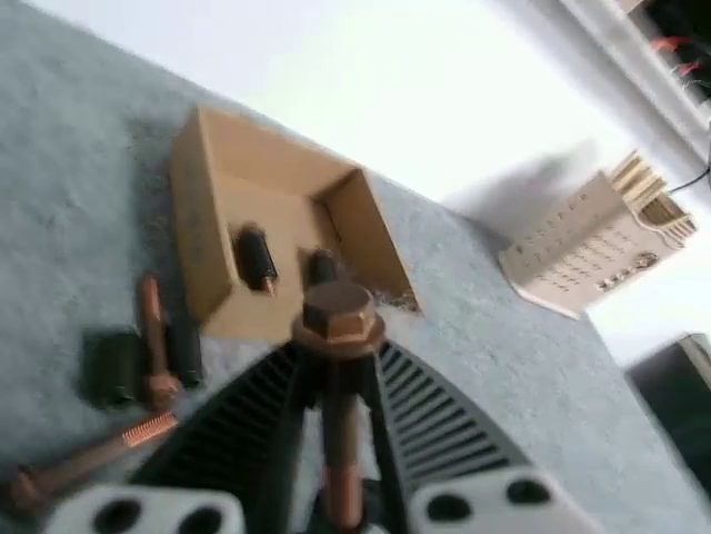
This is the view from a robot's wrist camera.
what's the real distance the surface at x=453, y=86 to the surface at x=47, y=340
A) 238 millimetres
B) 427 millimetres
B) 427 millimetres
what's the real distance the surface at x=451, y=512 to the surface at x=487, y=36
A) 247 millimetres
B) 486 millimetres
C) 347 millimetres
B) 486 millimetres
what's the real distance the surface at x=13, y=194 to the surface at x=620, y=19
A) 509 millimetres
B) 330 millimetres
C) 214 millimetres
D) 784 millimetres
A) 509 millimetres
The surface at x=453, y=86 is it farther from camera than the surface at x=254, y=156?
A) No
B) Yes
B) Yes
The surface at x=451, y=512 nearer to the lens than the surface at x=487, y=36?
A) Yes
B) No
A) Yes
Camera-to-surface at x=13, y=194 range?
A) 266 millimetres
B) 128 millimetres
A) 266 millimetres
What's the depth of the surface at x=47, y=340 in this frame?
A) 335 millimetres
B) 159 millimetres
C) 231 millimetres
C) 231 millimetres
